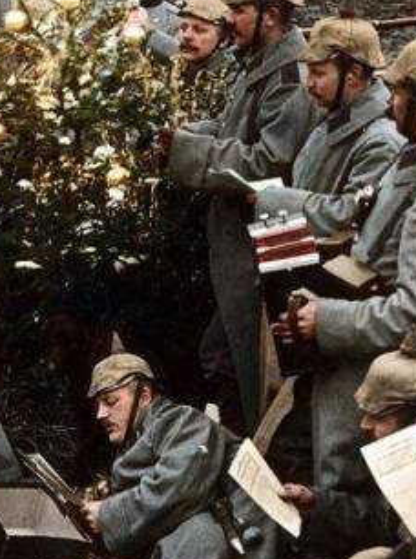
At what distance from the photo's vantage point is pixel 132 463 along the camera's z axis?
5.49 m

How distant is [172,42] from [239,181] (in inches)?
108

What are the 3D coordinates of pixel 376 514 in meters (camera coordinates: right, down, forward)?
(0.64, 0.89, 5.04)

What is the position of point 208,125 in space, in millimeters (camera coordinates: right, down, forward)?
(5, -798, 6691)

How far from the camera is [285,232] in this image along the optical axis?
17.4 ft

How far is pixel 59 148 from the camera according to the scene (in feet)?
20.8

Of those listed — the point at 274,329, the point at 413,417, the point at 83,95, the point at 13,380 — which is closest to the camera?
the point at 413,417

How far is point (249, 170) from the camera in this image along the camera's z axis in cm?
613

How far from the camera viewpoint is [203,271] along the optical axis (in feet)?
23.2

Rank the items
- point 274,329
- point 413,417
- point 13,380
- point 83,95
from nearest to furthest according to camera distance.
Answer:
point 413,417 → point 274,329 → point 83,95 → point 13,380

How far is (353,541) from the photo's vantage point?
5.10 m

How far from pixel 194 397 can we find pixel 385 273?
2399 mm

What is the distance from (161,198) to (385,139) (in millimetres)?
1561

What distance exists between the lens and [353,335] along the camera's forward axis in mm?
4977

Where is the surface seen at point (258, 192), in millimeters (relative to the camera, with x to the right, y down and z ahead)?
(223, -388, 5805)

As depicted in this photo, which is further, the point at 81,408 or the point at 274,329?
the point at 81,408

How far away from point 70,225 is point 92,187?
22 centimetres

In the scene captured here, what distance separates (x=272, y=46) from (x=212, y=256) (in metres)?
1.06

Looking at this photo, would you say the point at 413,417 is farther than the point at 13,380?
No

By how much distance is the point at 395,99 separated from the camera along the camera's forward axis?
194 inches

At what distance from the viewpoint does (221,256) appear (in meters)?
6.32

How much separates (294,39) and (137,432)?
204 centimetres
